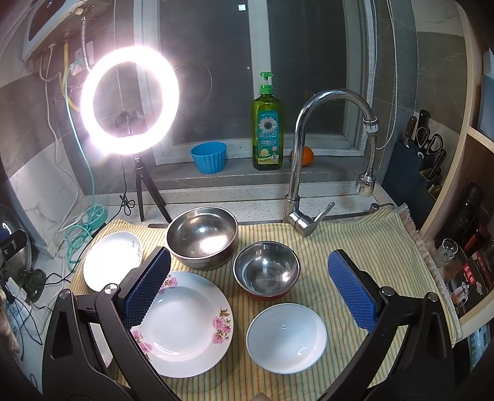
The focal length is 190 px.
Would a 4 centimeters slot accommodate the blue cup widthwise?
Nope
Which has more distance from the camera: the blue cup or the yellow striped cloth?
The blue cup
Depth to the faucet, please.
About 39.8 centimeters
